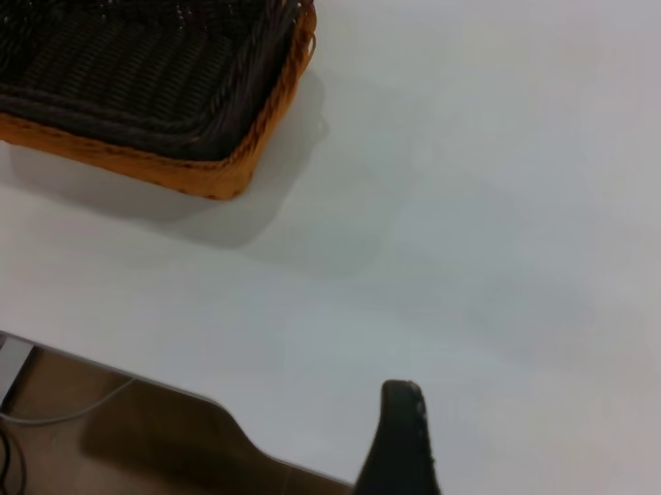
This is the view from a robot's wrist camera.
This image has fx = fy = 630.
Input: Determine whether the surface at <71, 348> or the black basket at pixel <134, 62> is closer to the camera.
Output: That's the surface at <71, 348>.
Input: Give me the depth of the brown basket at pixel <155, 170>.
Output: Around 46.5 cm.
Input: does the surface at <469, 344> sit closer to the lens than the surface at <210, 85> does
True or false?
Output: true
Input: Camera distance of the surface at <553, 20>?
Output: I'd estimate 59.7 cm.
Input: depth check: the table at pixel <496, 206> beyond the surface at <33, 476>? True or false?
Output: false
